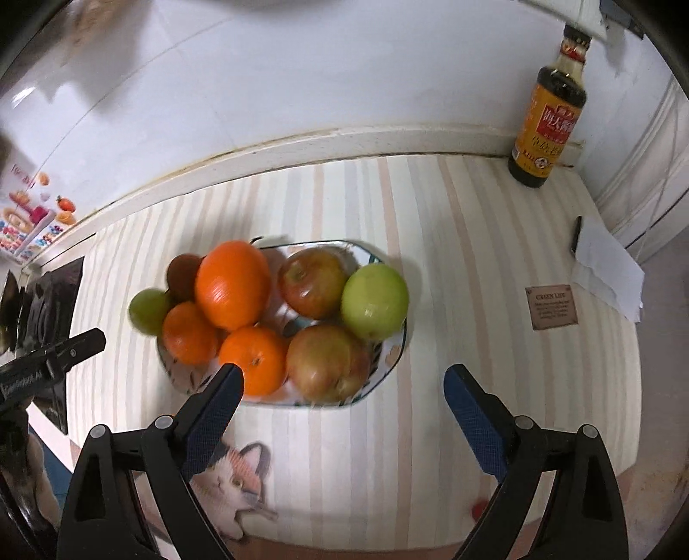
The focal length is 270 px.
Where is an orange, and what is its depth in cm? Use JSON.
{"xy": [259, 350], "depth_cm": 20.8}
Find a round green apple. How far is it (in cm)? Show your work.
Location: (374, 306)
Edge pixels: (368, 339), (381, 263)
Span in pixels = √((381 - 368)² + (339 - 263)²) = 77 px
Real span ≈ 6.0 cm
Depth = focal length × real span / span in pixels = 270 × 6.0 / 77 = 21.0 cm
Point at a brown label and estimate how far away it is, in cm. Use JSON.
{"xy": [551, 304], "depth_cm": 23.6}
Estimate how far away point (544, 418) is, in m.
0.198
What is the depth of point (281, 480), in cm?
21.7
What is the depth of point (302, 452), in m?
0.227
